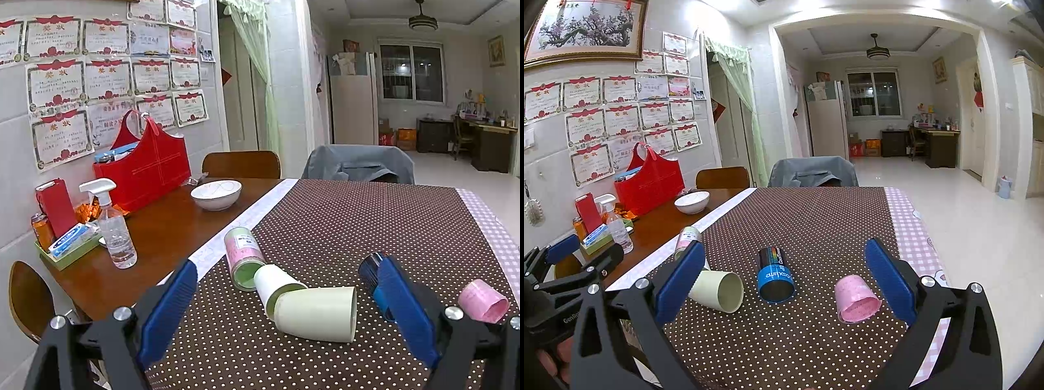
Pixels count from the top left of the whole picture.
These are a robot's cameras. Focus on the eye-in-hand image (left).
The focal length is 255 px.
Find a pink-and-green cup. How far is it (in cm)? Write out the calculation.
Location: (243, 257)
Endpoints: (227, 263), (262, 255)
Size in pixels = √((262 − 227)² + (263 − 255)²) = 36 px
Physical size ≈ 6.4 cm
Depth = focal length × physical size / size in pixels = 255 × 6.4 / 36 = 45.3 cm
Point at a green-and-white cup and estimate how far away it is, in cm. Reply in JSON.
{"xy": [274, 286], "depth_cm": 34.9}
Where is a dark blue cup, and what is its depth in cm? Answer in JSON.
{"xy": [371, 268], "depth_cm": 39.7}
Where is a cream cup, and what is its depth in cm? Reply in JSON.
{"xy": [319, 313], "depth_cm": 28.4}
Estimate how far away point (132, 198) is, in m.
0.830
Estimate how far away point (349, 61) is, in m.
3.478
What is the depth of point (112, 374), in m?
0.042
